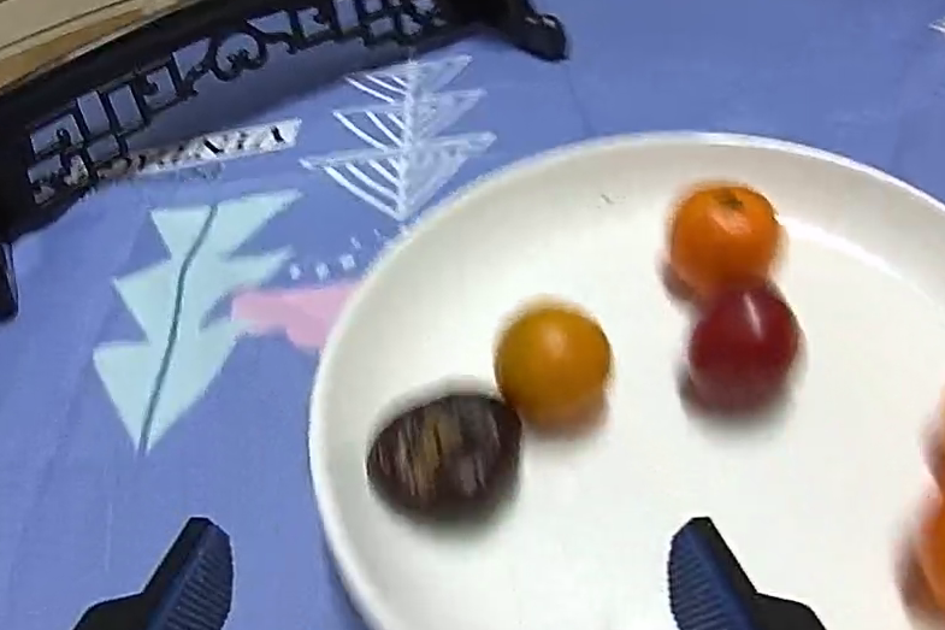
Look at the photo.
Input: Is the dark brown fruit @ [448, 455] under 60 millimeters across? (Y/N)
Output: Y
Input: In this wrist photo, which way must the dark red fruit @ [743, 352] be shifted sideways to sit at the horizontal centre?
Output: left
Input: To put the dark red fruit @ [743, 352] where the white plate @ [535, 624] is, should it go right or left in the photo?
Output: left
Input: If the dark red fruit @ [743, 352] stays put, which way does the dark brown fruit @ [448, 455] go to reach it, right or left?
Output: right
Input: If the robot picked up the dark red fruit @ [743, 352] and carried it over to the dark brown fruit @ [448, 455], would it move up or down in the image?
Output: down
